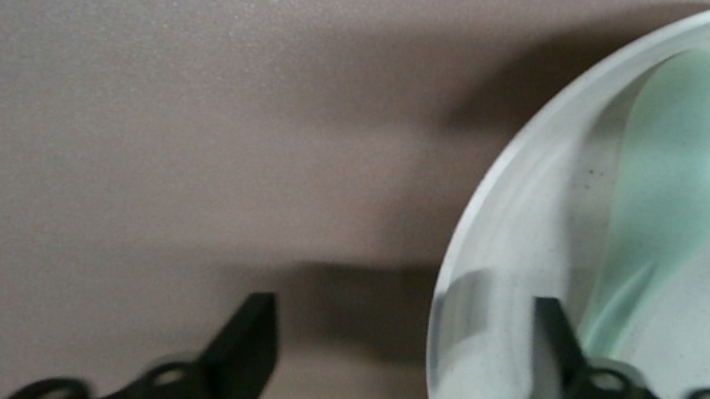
To withdraw sideways from the spoon located at x=679, y=165, should the gripper move to the left or to the right?
Left
Retreating from the spoon located at x=679, y=165: gripper down or up in the image?
Down
